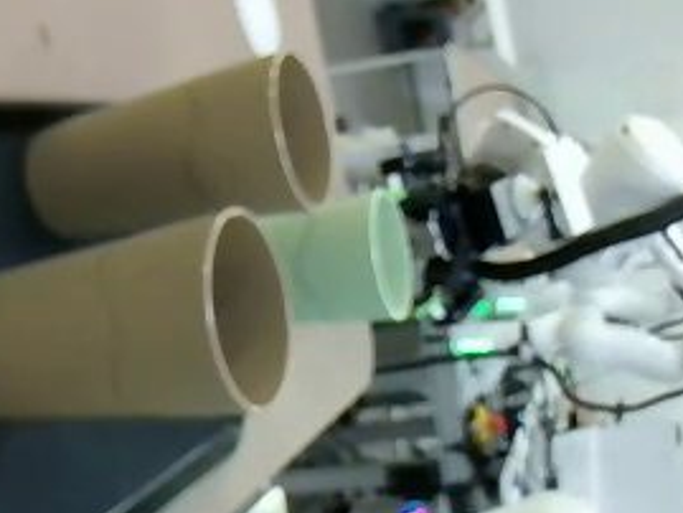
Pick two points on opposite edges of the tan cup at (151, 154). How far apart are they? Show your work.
True size ≈ 17.0 cm
Opposite edges: (27, 175), (328, 125)
Size in pixels = √((328 − 27)² + (175 − 125)²) = 305 px
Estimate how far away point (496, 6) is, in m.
3.255
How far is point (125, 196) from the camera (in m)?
0.480
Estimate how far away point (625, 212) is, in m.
0.813
